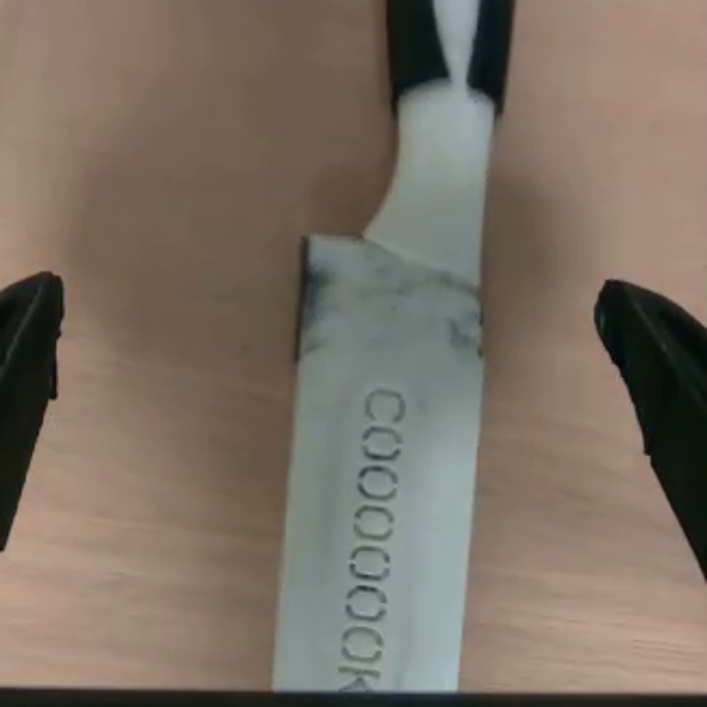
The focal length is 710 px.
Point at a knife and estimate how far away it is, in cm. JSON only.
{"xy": [389, 350], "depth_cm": 17.6}
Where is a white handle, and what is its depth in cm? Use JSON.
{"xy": [428, 222], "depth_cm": 18.0}
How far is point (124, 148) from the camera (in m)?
0.202
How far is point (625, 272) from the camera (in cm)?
19.4
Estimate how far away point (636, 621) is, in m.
0.180
